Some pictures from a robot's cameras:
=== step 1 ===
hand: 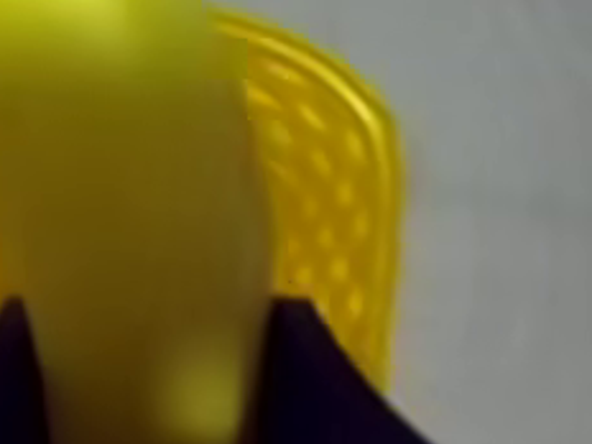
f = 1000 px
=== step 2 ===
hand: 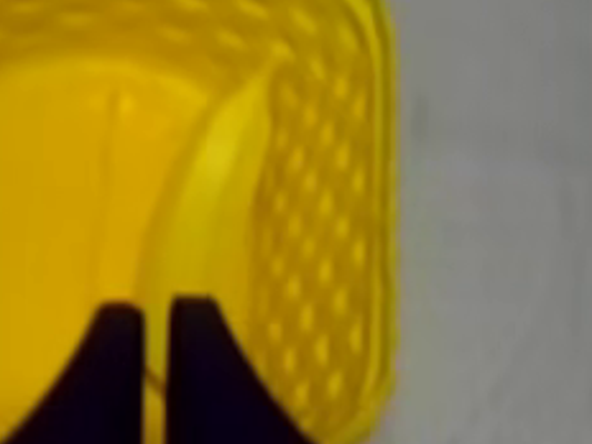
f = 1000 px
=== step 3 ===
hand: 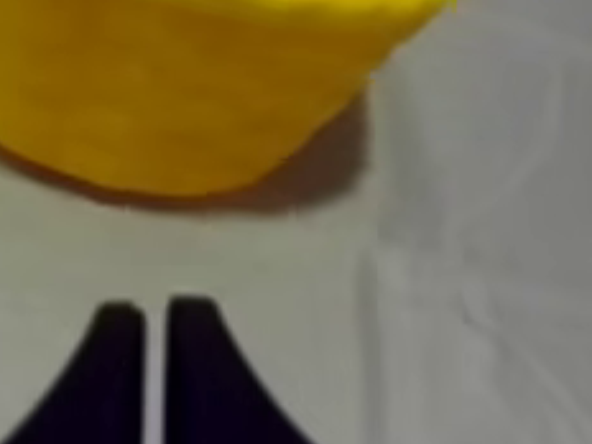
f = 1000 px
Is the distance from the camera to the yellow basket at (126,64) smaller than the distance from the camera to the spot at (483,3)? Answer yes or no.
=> yes
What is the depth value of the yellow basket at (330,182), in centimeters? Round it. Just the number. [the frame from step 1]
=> 38
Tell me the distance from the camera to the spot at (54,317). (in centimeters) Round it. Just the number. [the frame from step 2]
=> 39
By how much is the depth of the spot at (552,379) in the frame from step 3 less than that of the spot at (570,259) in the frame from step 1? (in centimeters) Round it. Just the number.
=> 13
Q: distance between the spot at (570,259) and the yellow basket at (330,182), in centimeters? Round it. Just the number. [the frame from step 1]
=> 16
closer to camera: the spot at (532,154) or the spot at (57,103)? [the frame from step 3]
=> spot at (57,103)
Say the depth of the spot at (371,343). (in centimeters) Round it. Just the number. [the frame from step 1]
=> 35
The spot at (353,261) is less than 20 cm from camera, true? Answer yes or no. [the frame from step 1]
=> no
